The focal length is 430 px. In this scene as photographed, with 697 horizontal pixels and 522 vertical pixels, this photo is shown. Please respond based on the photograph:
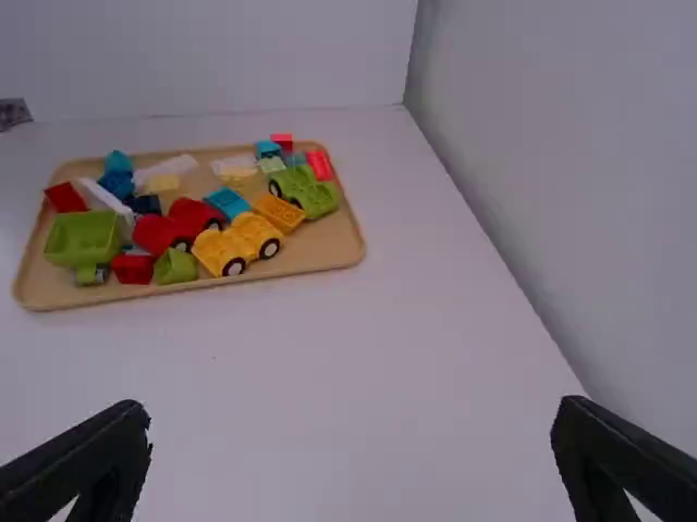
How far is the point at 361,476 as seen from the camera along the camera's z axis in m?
0.346

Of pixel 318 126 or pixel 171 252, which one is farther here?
pixel 318 126

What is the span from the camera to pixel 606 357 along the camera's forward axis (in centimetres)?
42.0

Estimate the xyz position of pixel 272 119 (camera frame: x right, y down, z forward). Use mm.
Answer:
(-133, -254, 736)

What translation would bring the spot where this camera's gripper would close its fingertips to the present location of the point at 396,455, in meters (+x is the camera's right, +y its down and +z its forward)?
(0.039, 0.126, 0.266)

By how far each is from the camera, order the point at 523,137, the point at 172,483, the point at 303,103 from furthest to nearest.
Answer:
the point at 303,103 > the point at 523,137 > the point at 172,483

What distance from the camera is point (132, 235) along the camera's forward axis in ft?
1.570

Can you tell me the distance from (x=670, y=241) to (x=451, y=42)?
1.492 ft

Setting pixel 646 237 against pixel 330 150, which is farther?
pixel 330 150

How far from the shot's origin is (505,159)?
547 mm

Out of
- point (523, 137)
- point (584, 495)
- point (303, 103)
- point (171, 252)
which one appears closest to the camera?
point (584, 495)

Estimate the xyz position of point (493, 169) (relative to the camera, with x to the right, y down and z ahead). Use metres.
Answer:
(0.195, -0.132, 0.577)

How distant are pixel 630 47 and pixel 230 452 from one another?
0.477m

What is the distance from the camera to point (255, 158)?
0.628 m

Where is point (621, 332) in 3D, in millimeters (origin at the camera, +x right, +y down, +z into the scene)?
(255, 62, 398)

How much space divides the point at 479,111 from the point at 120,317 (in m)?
0.521

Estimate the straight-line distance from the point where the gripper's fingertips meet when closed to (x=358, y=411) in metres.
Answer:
0.306

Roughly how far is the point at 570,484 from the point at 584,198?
0.403m

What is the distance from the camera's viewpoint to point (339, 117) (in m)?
0.754

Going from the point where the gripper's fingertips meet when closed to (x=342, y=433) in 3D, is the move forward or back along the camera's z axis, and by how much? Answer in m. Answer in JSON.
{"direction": "forward", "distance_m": 0.275}

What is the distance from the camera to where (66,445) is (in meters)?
0.071

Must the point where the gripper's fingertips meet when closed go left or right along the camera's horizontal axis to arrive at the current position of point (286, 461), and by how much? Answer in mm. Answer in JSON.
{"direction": "left", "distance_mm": 53}

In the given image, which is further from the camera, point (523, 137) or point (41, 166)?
point (41, 166)

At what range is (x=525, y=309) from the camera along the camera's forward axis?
0.484m

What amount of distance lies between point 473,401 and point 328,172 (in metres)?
0.369

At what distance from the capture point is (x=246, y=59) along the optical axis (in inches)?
27.07

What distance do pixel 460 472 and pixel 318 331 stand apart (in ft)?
0.607
